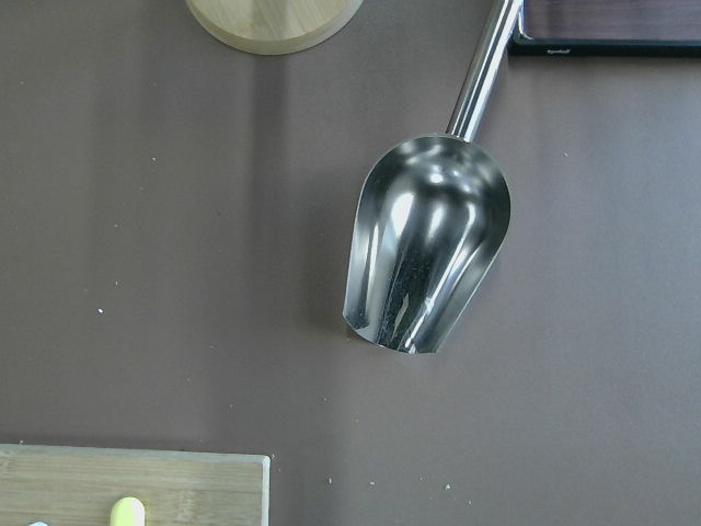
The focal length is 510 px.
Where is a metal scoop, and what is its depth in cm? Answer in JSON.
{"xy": [434, 205], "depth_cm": 34.1}
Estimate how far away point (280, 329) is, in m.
0.365
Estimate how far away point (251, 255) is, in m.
0.371
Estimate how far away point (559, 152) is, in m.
0.364
